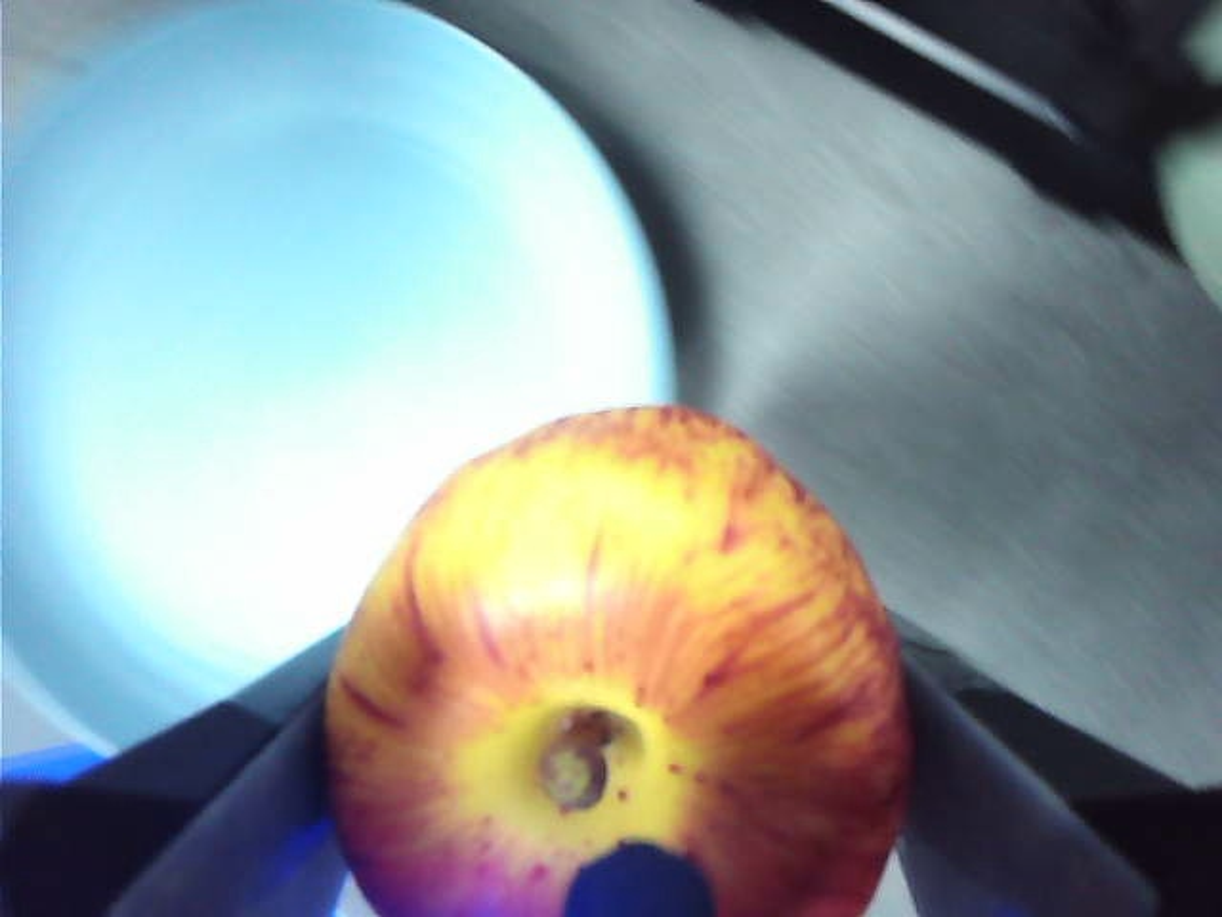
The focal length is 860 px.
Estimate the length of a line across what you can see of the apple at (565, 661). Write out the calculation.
True size ≈ 6.0 cm
Opposite edges: (337, 661), (898, 661)
Size in pixels = 898 - 337 = 561 px
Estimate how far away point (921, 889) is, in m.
0.11
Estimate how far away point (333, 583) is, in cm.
23.8
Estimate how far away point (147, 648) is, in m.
0.24
